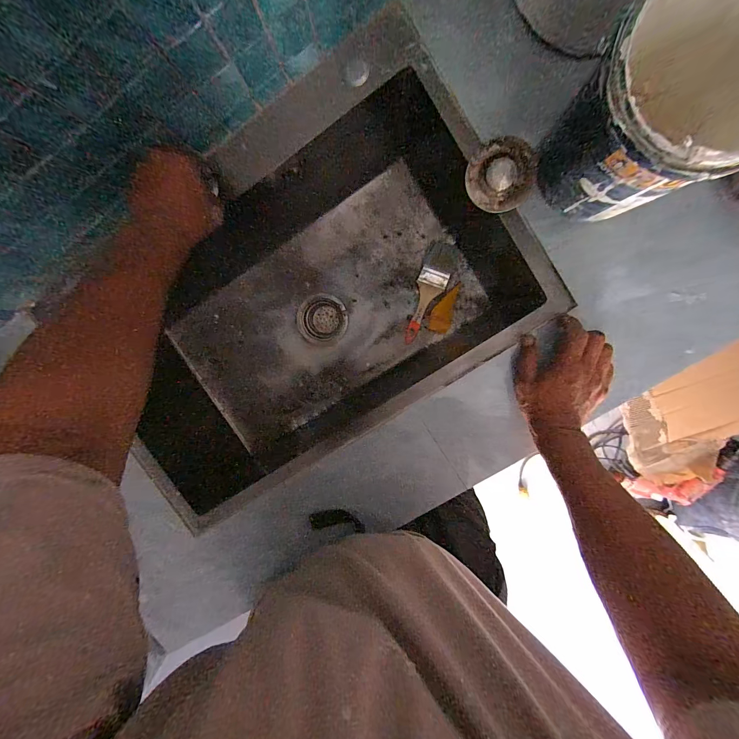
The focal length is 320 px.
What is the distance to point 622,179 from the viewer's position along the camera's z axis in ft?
0.988

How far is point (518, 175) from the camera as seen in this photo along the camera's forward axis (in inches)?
15.82

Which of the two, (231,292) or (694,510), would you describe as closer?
(231,292)

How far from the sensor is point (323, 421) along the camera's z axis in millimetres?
686

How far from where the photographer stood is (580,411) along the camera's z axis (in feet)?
1.355

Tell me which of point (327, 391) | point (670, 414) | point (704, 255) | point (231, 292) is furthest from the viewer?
point (670, 414)

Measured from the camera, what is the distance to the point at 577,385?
1.318 feet

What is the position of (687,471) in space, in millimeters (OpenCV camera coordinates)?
(989, 317, 1005)

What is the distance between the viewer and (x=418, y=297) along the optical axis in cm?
63.7

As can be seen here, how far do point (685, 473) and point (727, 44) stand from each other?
45.76 inches

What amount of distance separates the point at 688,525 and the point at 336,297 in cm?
156.3

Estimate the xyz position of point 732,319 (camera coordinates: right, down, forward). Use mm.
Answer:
(464, -63, 412)

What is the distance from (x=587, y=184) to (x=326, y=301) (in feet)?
1.520

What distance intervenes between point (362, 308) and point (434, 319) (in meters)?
0.147

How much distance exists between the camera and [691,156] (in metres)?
0.248

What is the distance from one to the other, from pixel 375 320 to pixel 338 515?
0.373m

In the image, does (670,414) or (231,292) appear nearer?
(231,292)

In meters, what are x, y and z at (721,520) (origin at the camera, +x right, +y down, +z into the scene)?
(1.244, 0.535, 1.141)

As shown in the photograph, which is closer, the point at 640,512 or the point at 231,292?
the point at 640,512

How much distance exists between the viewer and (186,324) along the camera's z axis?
1.891 ft

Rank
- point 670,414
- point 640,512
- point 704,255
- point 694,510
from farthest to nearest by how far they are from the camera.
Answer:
point 694,510 > point 670,414 > point 704,255 > point 640,512

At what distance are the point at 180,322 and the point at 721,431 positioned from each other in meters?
1.489

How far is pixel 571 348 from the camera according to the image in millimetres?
403
